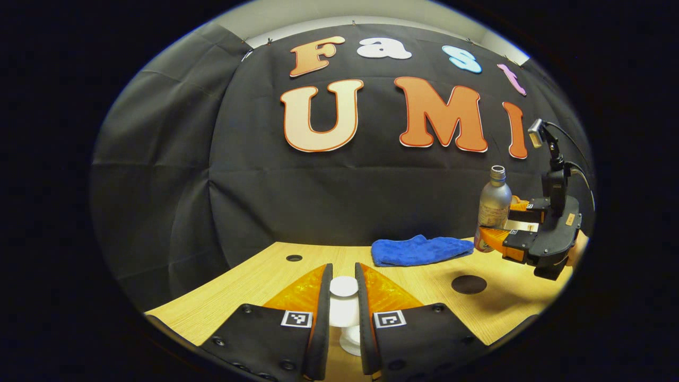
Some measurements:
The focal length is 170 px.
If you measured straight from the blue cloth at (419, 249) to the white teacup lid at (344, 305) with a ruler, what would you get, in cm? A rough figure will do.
About 48 centimetres, straight-line.
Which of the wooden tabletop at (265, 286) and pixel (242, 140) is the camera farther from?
It's pixel (242, 140).
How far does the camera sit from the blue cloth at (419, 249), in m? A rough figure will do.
Depth: 0.48 metres.
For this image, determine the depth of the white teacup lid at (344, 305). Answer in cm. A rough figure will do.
Estimated at 9 centimetres.
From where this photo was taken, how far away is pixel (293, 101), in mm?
Its depth is about 545 millimetres.
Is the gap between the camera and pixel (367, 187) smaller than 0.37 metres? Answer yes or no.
no
